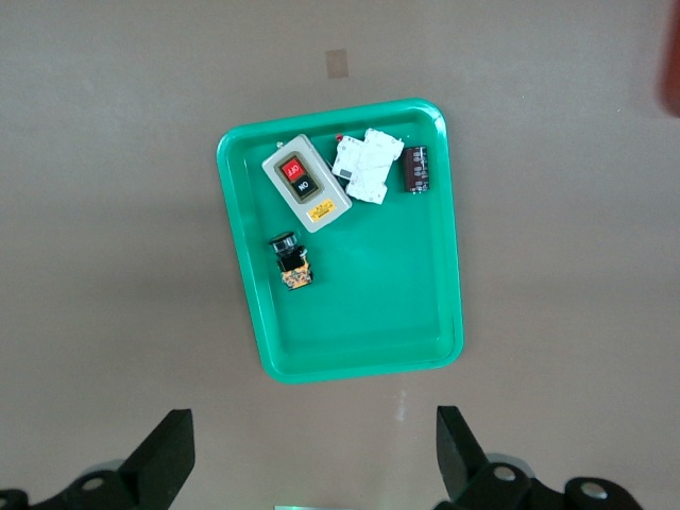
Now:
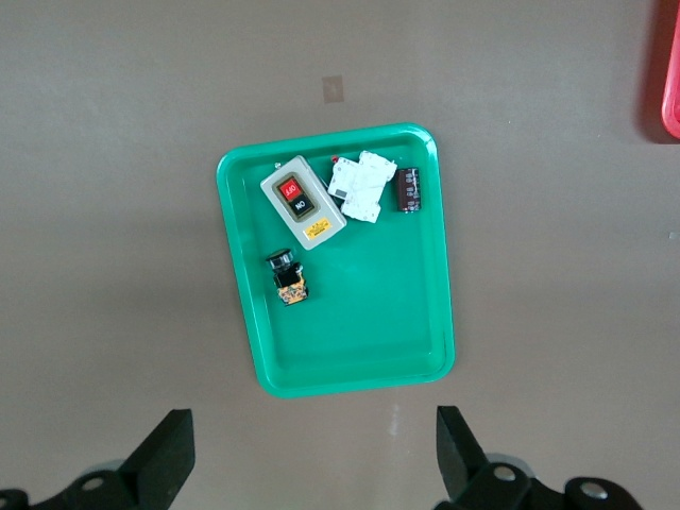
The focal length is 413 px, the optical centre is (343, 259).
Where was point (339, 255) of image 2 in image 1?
[344, 238]
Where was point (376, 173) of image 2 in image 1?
[382, 152]
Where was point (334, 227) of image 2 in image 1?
[338, 209]
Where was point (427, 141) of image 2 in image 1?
[436, 118]
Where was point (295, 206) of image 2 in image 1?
[298, 187]
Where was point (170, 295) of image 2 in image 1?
[172, 280]
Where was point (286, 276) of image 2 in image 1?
[289, 260]
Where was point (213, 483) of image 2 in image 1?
[219, 468]
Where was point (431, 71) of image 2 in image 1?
[441, 43]
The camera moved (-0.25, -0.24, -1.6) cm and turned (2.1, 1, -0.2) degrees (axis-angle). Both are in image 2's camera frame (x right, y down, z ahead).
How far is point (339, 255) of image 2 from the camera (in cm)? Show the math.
Match in image 1: (344, 238)
Lens distortion: small
Without the rotation = (344, 238) rotated by (-2.1, -1, 0.2) degrees = (337, 253)
Parallax in x = 337 − 339 = -2 px, too small to triangulate
Depth ≈ 53.4 cm
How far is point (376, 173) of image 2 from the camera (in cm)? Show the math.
Match in image 1: (382, 152)
Lens distortion: small
Without the rotation = (382, 152) rotated by (-2.1, -1, 0.2) degrees = (375, 168)
Parallax in y = 168 − 173 = -5 px, too small to triangulate
Depth ≈ 48.1 cm
